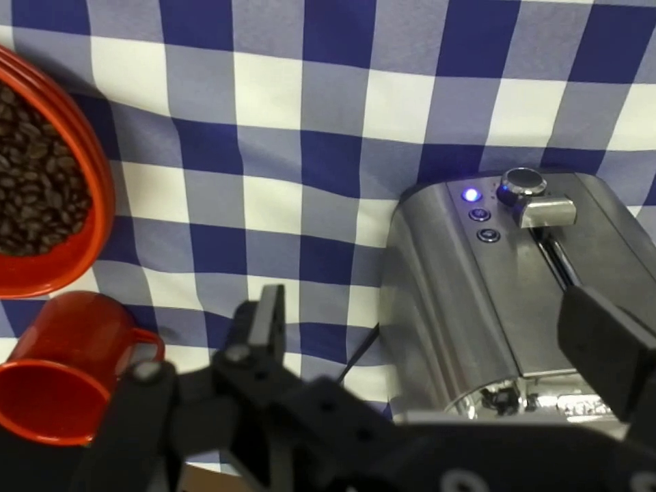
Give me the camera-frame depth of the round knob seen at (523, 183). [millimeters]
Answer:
Around 286 mm.
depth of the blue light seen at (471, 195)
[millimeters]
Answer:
Around 301 mm.
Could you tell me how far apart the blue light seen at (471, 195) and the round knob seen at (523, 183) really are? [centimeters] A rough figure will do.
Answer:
Around 3 cm.
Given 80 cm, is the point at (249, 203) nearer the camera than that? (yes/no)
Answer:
Yes.
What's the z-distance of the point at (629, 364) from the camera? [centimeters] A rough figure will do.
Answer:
Around 13 cm.
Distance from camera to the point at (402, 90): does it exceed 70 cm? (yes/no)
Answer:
No.
